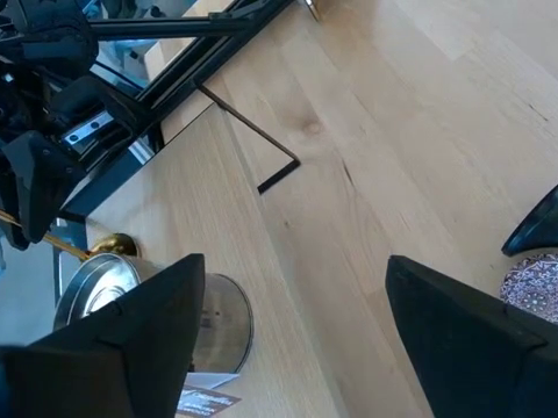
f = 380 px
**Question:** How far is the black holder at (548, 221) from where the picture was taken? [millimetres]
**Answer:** 254 mm, roughly.

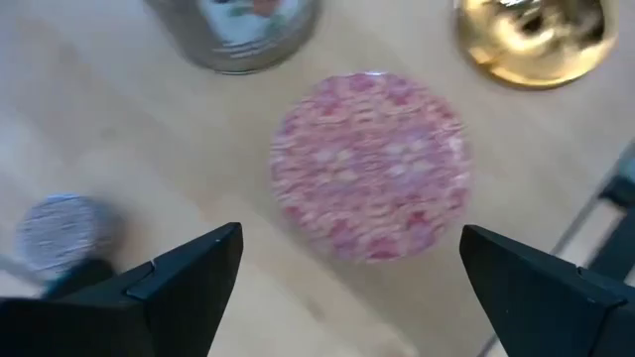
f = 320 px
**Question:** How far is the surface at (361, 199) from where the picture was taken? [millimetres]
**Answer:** 98 mm, roughly.

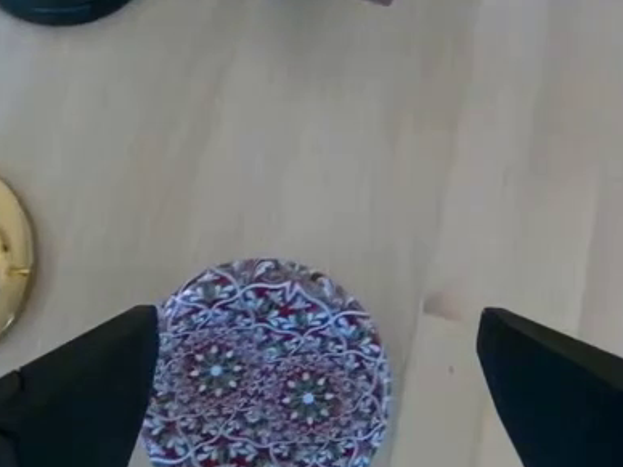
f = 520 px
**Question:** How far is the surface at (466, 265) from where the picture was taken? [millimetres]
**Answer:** 322 mm, roughly.

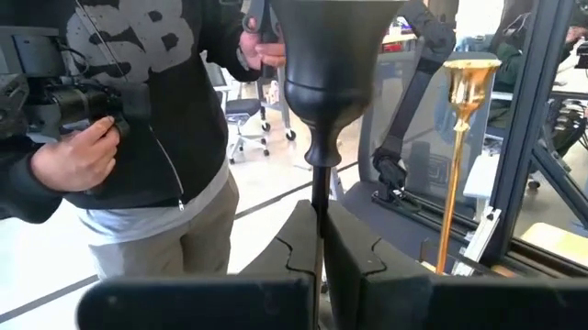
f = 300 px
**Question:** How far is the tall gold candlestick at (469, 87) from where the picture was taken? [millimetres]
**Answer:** 189 mm, roughly.

